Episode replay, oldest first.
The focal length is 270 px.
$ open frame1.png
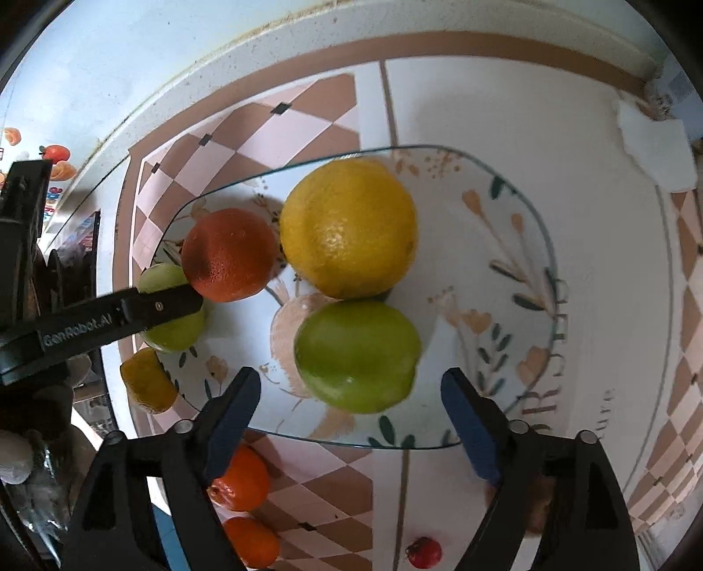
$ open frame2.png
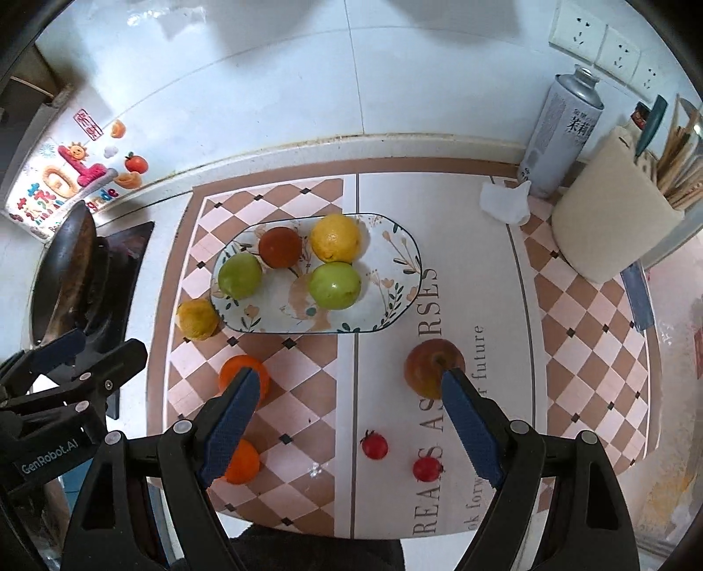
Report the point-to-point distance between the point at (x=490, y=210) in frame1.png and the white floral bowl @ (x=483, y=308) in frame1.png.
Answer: approx. 0.052 metres
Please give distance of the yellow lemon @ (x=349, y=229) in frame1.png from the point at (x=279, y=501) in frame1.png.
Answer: approx. 0.238 metres
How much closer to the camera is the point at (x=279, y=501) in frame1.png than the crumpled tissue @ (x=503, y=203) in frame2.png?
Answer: 0.160 metres
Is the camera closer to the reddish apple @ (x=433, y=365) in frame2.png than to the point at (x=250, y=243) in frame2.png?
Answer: yes
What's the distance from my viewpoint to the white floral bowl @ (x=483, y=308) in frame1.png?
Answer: approx. 0.134 metres
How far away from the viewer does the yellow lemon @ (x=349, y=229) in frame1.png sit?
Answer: approx. 0.097 metres
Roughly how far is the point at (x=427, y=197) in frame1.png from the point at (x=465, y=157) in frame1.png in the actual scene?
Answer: approx. 0.031 metres
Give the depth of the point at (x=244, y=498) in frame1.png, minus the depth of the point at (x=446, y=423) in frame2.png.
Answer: -0.130 metres
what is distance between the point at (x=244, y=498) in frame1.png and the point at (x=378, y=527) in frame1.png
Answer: approx. 0.111 metres
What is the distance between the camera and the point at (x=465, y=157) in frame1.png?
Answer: approx. 0.116 metres
